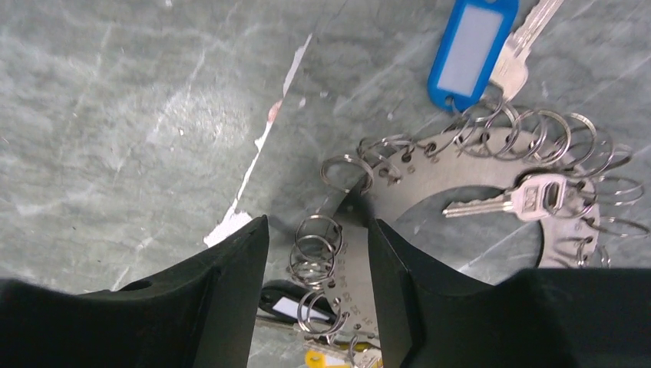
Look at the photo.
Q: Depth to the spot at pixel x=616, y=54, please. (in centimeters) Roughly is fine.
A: Close to 13 centimeters.
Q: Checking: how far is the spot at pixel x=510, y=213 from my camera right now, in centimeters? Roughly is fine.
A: It's 16 centimeters away.
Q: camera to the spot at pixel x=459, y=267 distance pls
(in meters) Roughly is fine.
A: Roughly 0.17 meters.
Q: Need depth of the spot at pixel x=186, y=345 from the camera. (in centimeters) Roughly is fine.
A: The spot at pixel x=186, y=345 sits about 6 centimeters away.
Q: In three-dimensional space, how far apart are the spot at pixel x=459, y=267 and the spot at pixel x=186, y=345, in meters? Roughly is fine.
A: My estimate is 0.15 meters.
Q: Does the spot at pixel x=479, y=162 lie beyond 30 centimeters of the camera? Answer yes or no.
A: no
